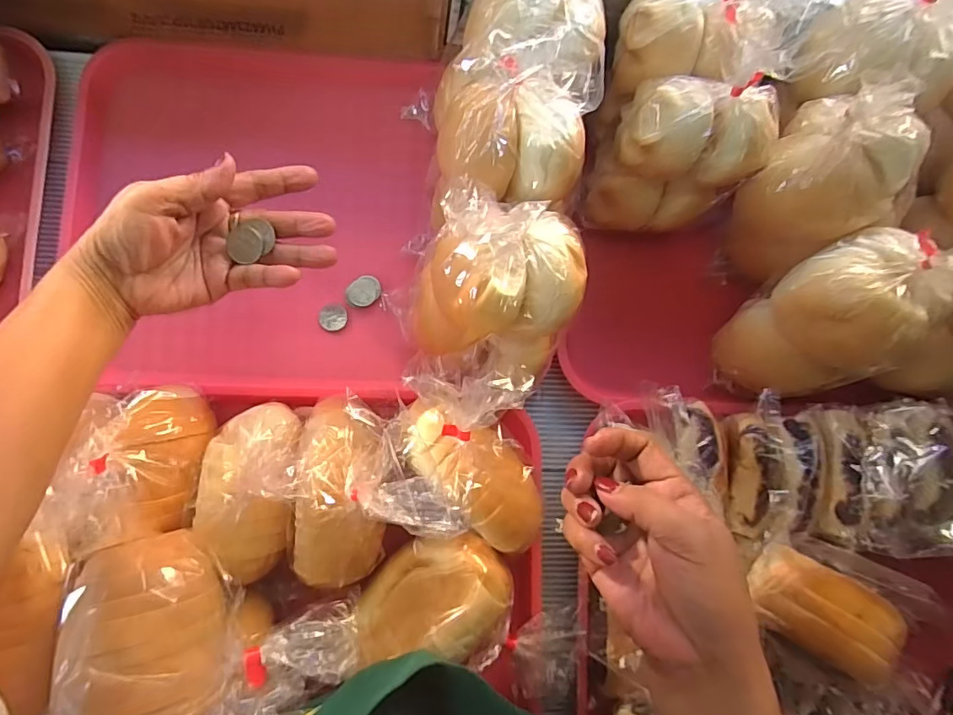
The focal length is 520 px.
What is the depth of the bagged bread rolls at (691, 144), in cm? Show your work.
Opposite edges: (593, 153), (770, 153)
True span ≈ 14.2 cm
Span in the image = 770 - 593 = 177 px
Distance from the camera = focal length * true span / span in the image = 520 * 14.2 / 177 = 41.7 cm
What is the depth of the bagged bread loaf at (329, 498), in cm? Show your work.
Opposite edges: (343, 396), (337, 590)
True span ≈ 13.2 cm
Span in the image = sqrt((343 - 337)^2 + (590 - 396)^2) = 194 px
Distance from the camera = focal length * true span / span in the image = 520 * 13.2 / 194 = 35.4 cm
